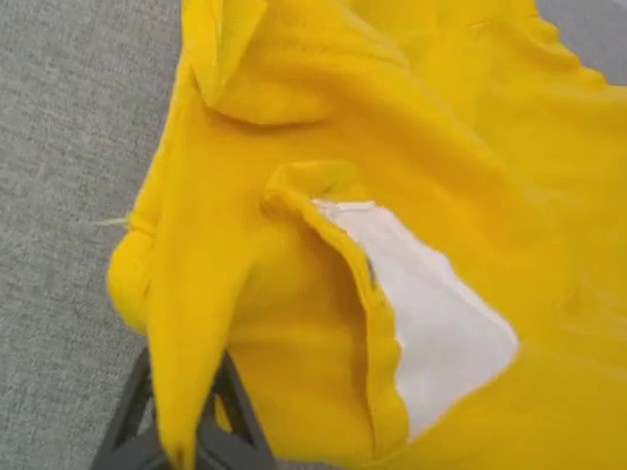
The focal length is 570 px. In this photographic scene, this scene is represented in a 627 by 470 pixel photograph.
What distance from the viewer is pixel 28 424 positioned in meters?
0.142

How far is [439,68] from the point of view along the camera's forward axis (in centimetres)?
26.1

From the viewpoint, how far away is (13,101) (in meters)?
0.165

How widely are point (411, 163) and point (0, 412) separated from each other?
151 millimetres

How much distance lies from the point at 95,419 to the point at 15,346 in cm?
3.0

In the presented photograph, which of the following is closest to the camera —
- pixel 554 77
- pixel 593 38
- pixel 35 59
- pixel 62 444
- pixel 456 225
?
pixel 62 444

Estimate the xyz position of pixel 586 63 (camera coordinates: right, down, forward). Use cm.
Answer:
(14.9, -9.5, 35.7)

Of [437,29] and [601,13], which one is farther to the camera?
[601,13]

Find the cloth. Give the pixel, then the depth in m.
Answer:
(369, 220), 0.177 m

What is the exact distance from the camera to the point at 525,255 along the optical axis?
0.717ft

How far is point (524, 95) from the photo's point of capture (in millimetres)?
286

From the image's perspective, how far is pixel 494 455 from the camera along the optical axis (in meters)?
0.176

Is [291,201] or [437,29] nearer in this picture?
[291,201]

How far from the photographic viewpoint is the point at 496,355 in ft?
0.594

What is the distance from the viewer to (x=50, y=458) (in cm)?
14.2

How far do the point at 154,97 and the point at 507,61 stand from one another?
17.7 cm

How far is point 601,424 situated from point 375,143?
0.116 m

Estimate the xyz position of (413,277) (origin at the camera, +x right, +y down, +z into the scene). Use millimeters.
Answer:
(27, 12, 171)
